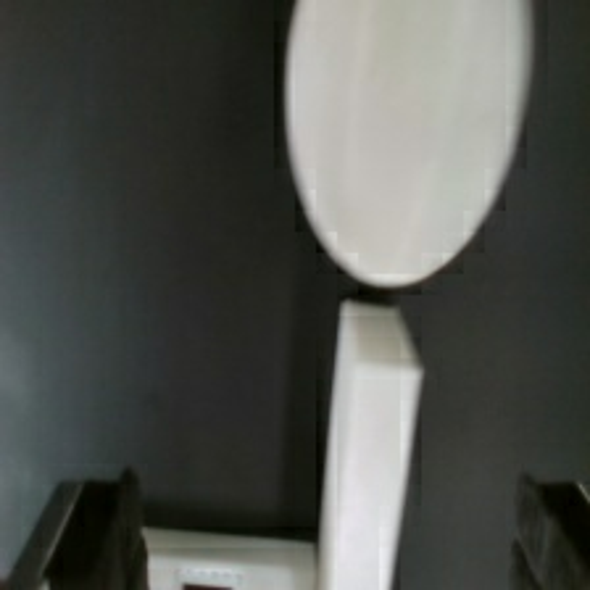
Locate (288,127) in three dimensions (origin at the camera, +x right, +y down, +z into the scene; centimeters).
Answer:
(-0.4, -3.2, 14.4)

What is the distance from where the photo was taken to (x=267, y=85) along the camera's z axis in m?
0.141

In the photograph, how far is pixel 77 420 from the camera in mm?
163

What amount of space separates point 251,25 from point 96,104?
5.4 centimetres

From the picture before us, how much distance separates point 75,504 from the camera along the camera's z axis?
0.074 metres

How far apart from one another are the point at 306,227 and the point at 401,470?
5.7 centimetres

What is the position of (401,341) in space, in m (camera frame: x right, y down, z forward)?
(0.035, 0.010, 0.142)

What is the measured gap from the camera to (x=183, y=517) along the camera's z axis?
0.570ft

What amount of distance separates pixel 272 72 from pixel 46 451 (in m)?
0.122

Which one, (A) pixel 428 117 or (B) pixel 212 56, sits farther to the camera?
(B) pixel 212 56

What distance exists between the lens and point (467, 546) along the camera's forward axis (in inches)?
7.24

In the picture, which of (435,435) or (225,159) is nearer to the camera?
(225,159)

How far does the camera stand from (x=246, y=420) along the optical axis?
0.545ft

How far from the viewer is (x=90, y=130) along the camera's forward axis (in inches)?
5.56

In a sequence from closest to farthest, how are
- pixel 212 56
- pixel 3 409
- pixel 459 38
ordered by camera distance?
pixel 459 38, pixel 212 56, pixel 3 409

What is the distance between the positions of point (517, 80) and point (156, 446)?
0.143 metres

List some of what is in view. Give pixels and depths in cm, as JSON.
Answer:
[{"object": "white strip", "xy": [370, 449], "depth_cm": 13.5}, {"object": "bulb", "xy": [396, 133], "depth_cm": 10.2}]

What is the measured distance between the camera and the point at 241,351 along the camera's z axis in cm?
16.0
